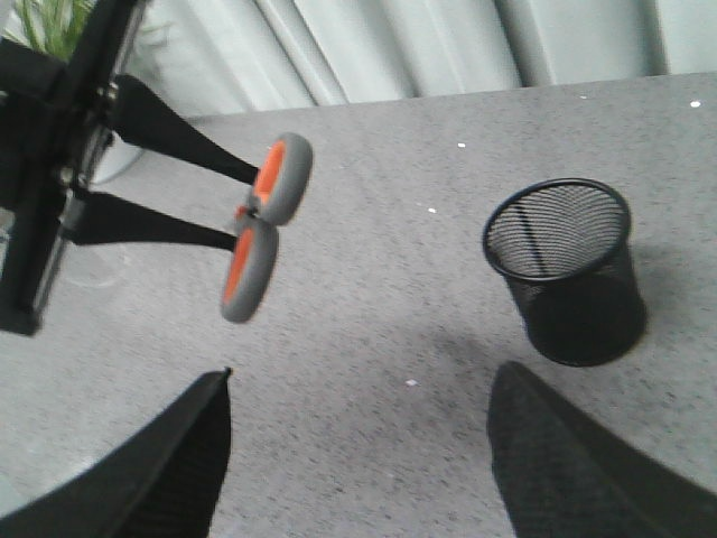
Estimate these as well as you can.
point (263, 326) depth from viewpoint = 0.553 m
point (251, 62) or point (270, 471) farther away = point (251, 62)
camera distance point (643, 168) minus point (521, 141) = -0.100 m
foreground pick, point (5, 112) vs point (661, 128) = point (5, 112)
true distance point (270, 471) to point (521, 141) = 0.398 m
